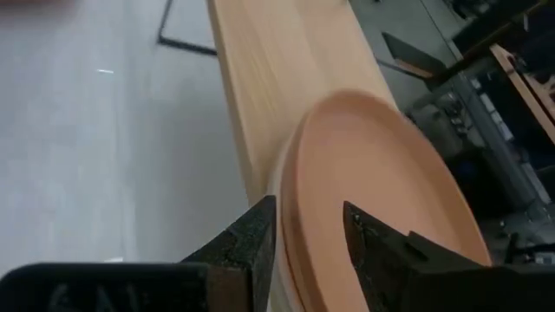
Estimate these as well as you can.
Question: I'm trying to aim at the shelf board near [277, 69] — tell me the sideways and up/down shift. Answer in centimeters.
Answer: Left: 1.1 centimetres and up: 4.4 centimetres.

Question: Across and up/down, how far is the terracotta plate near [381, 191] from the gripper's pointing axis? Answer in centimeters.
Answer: Right: 6.1 centimetres and down: 3.4 centimetres.

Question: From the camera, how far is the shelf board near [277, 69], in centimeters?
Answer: 19.3 centimetres.

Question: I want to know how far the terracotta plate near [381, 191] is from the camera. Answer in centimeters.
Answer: 19.4 centimetres.

